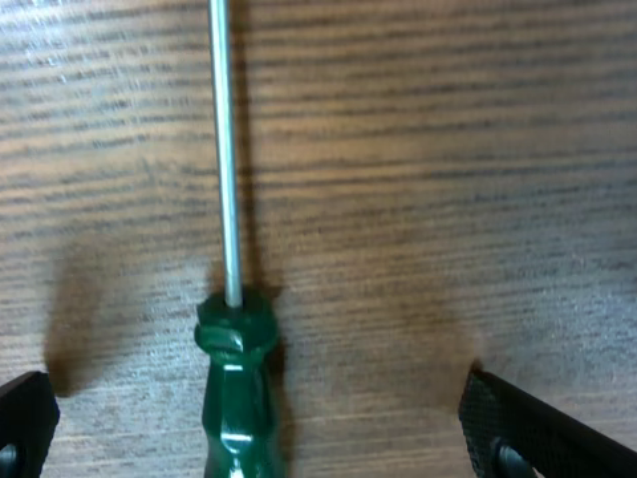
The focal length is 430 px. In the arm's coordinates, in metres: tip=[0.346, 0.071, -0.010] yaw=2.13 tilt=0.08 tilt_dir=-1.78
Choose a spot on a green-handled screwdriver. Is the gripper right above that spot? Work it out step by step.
Green-handled screwdriver: at (236, 333)
Going straight down, the gripper lands at: (258, 392)
Error right in the picture ≈ -0.004 m
Error up in the picture ≈ 0.024 m
Picture right, in the arm's axes = (cos(yaw), sin(yaw)) = (cos(2.13), sin(2.13)) = (-0.531, 0.848)
Picture up, in the arm's axes = (-sin(yaw), cos(yaw)) = (-0.848, -0.531)
Move = error right × picture right + error up × picture up = -0.004 × (-0.531, 0.848) + 0.024 × (-0.848, -0.531) = (-0.018, -0.016) m
New position = tip + move = (0.346, 0.071) + (-0.018, -0.016) = (0.328, 0.055) m
Length of the move = √((-0.018)² + (-0.016)²) = 0.024 m
Lined up (within 0.02 m)? 0.024 ≥ 0.02, so no
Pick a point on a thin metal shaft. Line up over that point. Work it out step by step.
Thin metal shaft: at (222, 31)
Going straight down, the gripper lands at: (258, 392)
Error right in the picture ≈ -0.007 m
Error up in the picture ≈ 0.073 m
Picture right, in the arm's axes = (cos(yaw), sin(yaw)) = (cos(2.13), sin(2.13)) = (-0.531, 0.848)
Picture up, in the arm's axes = (-sin(yaw), cos(yaw)) = (-0.848, -0.531)
Move = error right × picture right + error up × picture up = -0.007 × (-0.531, 0.848) + 0.073 × (-0.848, -0.531) = (-0.058, -0.045) m
New position = tip + move = (0.346, 0.071) + (-0.058, -0.045) = (0.288, 0.026) m
Length of the move = √((-0.058)² + (-0.045)²) = 0.073 m
Lined up already (within 0.02 m)? 0.073 ≥ 0.02, so no
